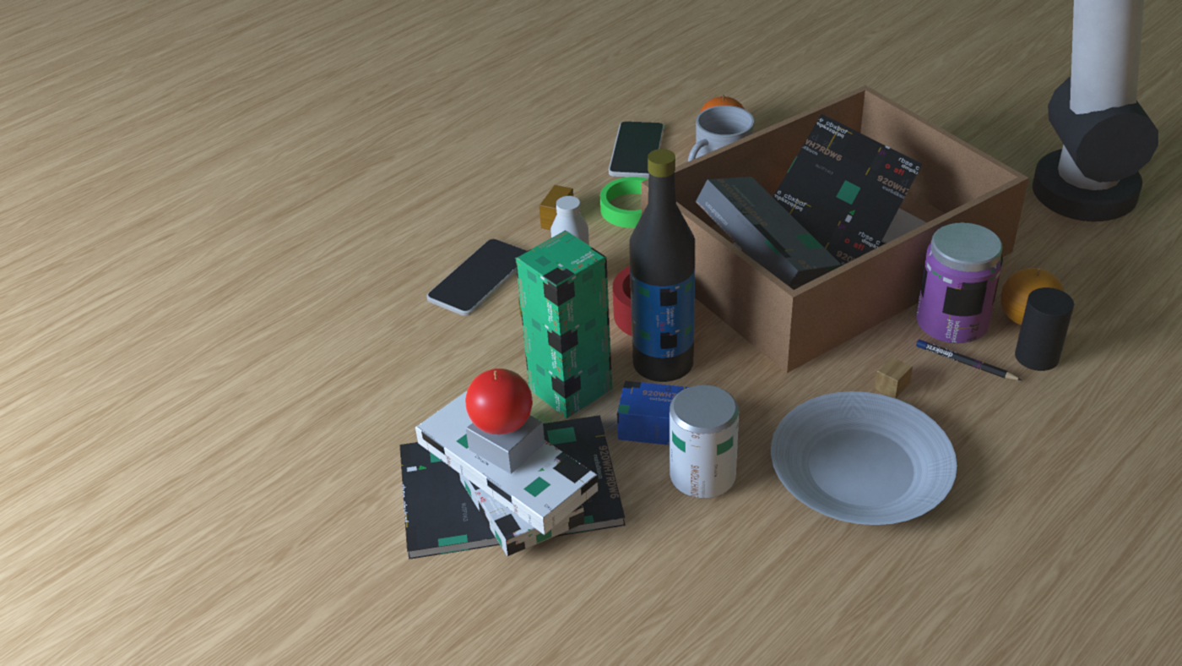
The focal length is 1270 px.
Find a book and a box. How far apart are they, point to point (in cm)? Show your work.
Book: at (845, 188), depth ≈ 166.7 cm
Box: at (766, 230), depth ≈ 157.3 cm
Difference across the image ≈ 13.3 cm
Depth difference = 166.7 − 157.3 = 9.4 cm
Distance = √(difference across the image² + depth difference²) = √(13.3² + 9.4²) = 16.3 cm
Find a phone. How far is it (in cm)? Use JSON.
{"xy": [476, 278], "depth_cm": 170.6}
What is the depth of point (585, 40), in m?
2.211
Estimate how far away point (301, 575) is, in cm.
134.8
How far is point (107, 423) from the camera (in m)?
1.536
